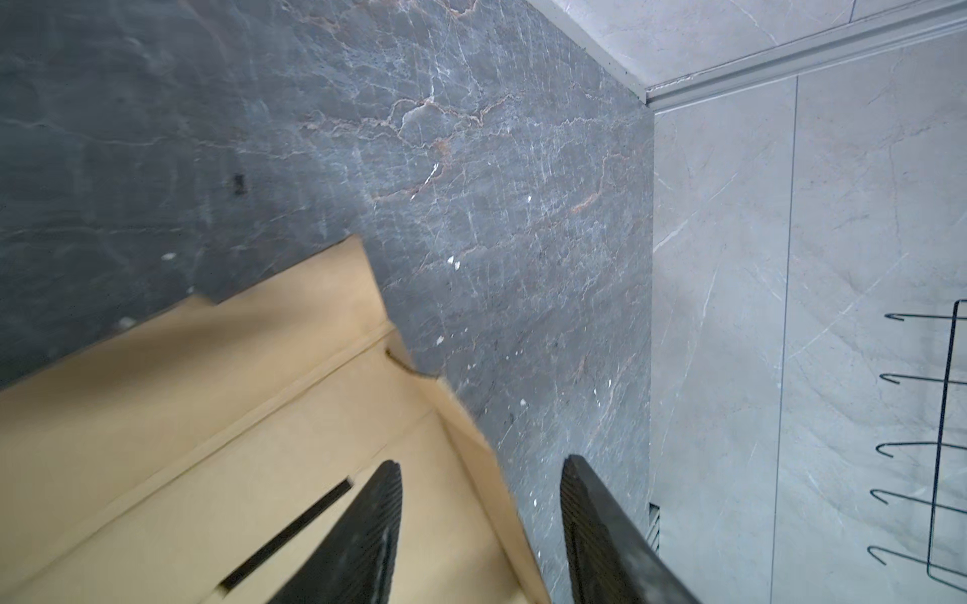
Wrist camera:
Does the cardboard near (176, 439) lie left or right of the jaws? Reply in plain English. Measured against the claw, the cardboard near (176, 439) lies left.
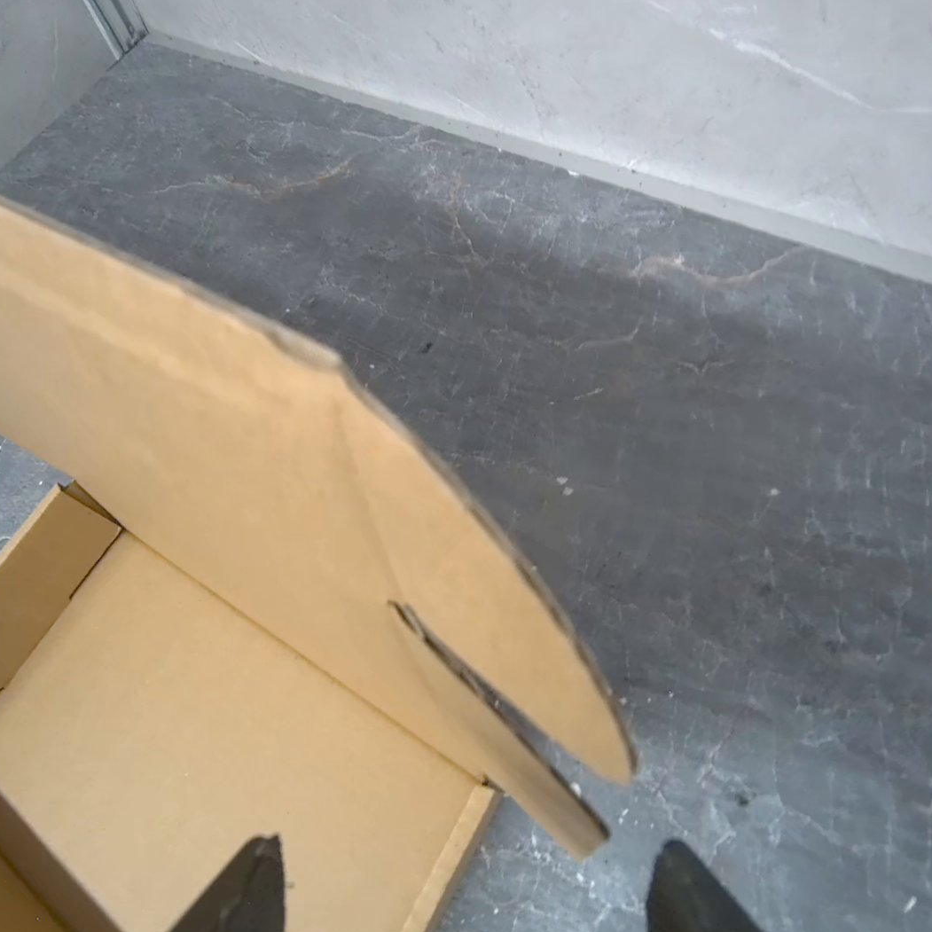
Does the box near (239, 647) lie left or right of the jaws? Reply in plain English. Measured against the claw, the box near (239, 647) lies left.
